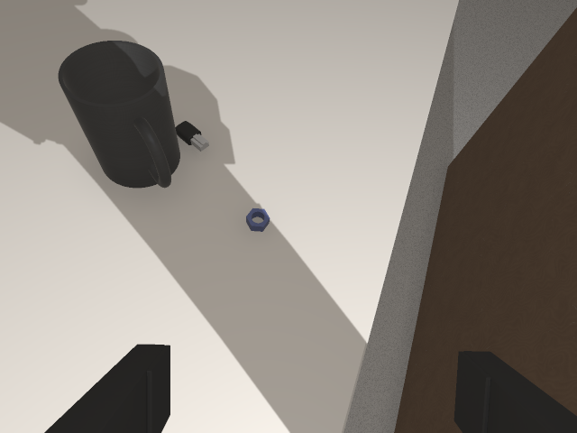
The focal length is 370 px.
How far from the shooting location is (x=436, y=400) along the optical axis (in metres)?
0.698

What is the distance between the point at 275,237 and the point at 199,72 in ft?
0.782

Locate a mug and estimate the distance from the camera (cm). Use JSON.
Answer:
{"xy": [122, 122], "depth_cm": 28.1}

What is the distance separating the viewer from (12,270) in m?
0.301

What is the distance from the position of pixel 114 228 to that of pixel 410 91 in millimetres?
390

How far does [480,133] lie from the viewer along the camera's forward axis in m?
1.060

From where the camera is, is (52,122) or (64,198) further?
(52,122)

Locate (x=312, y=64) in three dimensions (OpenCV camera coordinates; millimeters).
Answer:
(31, -199, 481)

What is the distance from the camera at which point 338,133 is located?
424 millimetres

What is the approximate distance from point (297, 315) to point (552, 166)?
1.887 feet

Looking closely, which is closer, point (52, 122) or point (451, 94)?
point (52, 122)

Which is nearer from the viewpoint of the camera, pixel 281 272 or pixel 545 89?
pixel 281 272

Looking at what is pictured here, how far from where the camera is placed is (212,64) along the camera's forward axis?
0.456 meters

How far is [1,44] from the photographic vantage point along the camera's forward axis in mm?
427

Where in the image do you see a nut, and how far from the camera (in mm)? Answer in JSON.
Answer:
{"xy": [257, 214], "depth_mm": 351}

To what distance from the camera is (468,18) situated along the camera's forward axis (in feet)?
5.748

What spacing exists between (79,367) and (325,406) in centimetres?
18.6

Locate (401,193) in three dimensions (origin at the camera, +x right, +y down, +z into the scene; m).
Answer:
(0.121, -0.025, 0.392)

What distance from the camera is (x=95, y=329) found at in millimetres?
287

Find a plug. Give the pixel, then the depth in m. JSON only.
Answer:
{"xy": [191, 135], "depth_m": 0.379}
